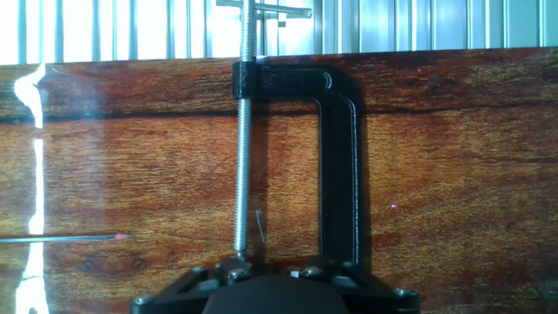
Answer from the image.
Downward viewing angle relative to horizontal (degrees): 89
